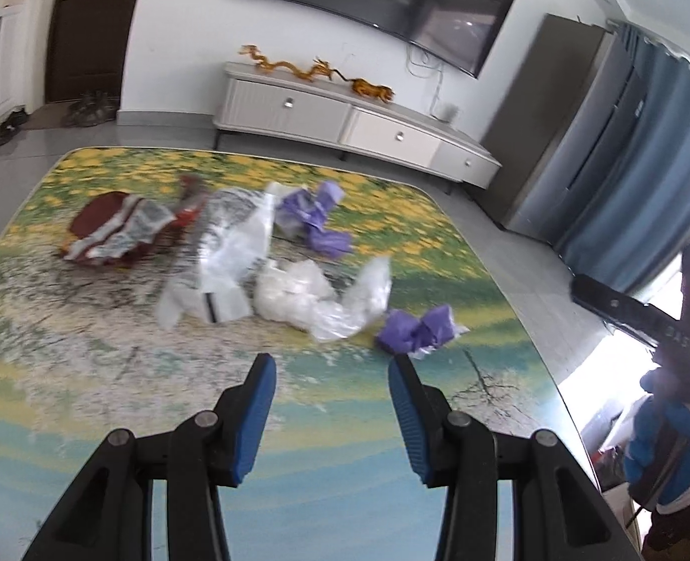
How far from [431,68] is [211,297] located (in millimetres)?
1982

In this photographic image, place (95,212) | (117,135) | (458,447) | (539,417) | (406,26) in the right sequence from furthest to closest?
(406,26), (117,135), (539,417), (95,212), (458,447)

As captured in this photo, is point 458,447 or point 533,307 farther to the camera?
point 533,307

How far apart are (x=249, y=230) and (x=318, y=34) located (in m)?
1.57

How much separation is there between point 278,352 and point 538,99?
2293 mm

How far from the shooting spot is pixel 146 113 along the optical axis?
48.44 inches

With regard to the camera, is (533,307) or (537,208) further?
(537,208)

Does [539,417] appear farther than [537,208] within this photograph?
No

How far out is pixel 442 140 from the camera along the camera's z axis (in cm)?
160.6

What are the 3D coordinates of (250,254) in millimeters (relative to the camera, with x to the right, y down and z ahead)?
(-73, -20, 231)

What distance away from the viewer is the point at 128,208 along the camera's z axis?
20.7cm

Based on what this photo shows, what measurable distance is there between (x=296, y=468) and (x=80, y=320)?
0.18 metres

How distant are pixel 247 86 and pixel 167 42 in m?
0.58

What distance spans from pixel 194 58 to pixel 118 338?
162.3cm

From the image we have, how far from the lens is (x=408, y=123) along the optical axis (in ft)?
4.86

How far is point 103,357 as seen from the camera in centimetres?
14.9

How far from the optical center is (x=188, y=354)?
0.18 meters

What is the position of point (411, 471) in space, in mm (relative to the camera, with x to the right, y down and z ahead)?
(46, 129, 175)

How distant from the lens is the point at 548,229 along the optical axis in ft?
6.71

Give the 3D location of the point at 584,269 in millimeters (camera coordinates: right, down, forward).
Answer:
(1988, -90, 1962)

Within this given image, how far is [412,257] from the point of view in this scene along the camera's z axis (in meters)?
0.35

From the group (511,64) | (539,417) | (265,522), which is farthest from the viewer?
(511,64)

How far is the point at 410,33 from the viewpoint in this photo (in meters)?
1.27
